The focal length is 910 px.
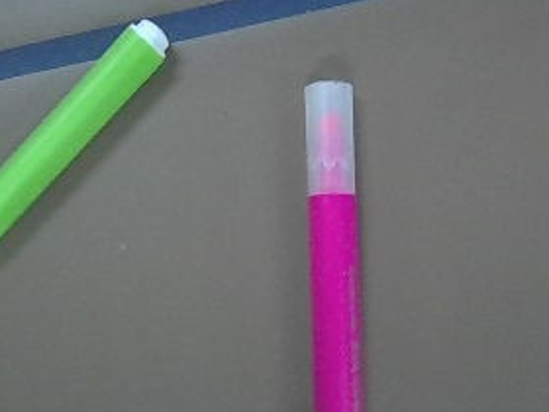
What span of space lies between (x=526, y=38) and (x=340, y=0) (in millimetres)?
61

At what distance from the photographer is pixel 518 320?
0.951 ft

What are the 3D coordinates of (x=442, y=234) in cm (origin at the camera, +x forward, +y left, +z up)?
(29.4, -5.4, -0.9)

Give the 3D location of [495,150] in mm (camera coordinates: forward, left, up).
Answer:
(295, -71, 18)

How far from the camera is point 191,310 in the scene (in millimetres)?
301

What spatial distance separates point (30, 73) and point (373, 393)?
0.16 metres

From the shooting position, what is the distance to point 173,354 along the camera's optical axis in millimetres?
300

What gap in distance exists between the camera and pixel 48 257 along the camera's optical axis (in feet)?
1.01

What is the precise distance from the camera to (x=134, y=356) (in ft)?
0.99

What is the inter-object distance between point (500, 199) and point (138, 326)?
0.412 feet

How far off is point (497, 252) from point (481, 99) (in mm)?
50

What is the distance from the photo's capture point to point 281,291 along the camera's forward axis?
29.8cm

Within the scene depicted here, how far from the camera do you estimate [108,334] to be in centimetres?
30.3

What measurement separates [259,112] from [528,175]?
0.09 m

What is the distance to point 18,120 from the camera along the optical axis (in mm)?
311

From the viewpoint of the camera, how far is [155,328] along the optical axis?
0.30m

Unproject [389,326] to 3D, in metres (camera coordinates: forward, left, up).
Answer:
(0.294, -0.037, -0.039)

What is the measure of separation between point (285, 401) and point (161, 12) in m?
0.14
